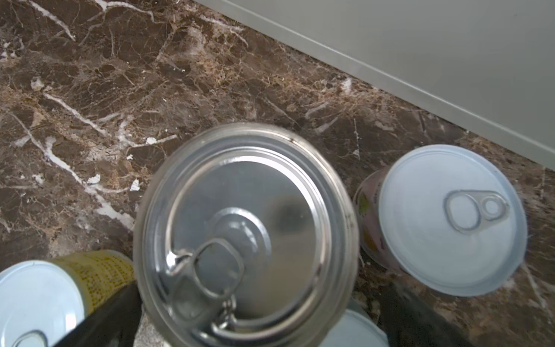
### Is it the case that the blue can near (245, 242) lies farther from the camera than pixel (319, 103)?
No

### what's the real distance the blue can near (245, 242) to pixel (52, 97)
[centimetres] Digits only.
26.3

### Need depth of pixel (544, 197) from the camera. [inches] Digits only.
8.1

